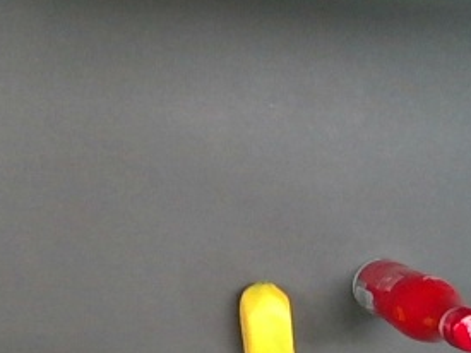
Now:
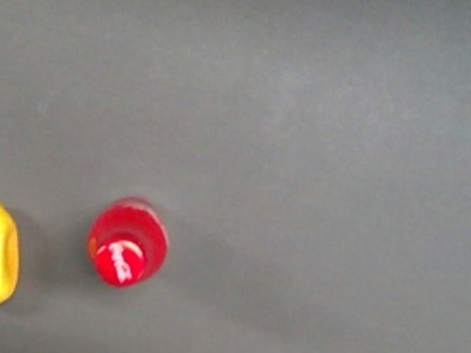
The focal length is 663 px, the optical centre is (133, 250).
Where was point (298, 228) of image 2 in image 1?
out of view
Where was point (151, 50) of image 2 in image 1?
[377, 135]
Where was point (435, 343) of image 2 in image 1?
out of view
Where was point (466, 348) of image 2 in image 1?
out of view
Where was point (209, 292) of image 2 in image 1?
hidden
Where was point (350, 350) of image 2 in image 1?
out of view
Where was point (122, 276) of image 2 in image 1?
out of view
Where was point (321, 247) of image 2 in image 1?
out of view
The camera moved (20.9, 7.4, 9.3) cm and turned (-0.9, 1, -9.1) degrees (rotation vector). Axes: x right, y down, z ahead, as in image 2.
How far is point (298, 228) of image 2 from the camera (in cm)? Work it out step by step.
Same point in image 1: out of view, so can't triangulate
Depth ≈ 51.4 cm
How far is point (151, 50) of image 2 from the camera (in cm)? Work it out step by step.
Same point in image 1: (377, 135)
Lens distortion: small
With the camera's turn undone = (377, 135) rotated by (0.9, -1, 9.1) degrees = (380, 164)
Parallax in x = 380 − 151 = 229 px
Pixels from centre = 380 − 133 = 247 px
Depth = (focal length × move right − pixels from centre × move ahead) ÷ parallax = (663 × 20.9 − 247 × 9.3) ÷ 229 = (13856.7 − 2297.1) ÷ 229 = 11559.6 ÷ 229 = 50.5 cm
